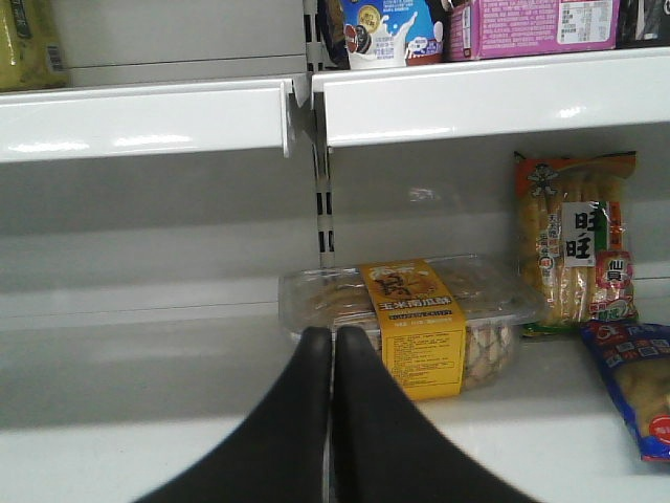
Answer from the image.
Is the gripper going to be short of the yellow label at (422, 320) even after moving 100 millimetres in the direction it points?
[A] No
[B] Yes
[B] Yes
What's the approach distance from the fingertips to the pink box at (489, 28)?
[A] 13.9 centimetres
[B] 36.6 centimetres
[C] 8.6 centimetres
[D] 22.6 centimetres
[D] 22.6 centimetres
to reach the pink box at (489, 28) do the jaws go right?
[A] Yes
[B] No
[A] Yes
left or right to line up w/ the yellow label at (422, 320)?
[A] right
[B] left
[A] right
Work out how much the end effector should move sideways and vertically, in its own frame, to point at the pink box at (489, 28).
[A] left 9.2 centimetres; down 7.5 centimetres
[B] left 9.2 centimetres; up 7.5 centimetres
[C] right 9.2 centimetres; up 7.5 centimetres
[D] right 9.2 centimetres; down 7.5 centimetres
[C] right 9.2 centimetres; up 7.5 centimetres
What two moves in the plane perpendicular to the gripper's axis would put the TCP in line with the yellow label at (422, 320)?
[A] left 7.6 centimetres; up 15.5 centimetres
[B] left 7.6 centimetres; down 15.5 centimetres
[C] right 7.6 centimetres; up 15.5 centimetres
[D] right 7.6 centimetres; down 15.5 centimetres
[D] right 7.6 centimetres; down 15.5 centimetres
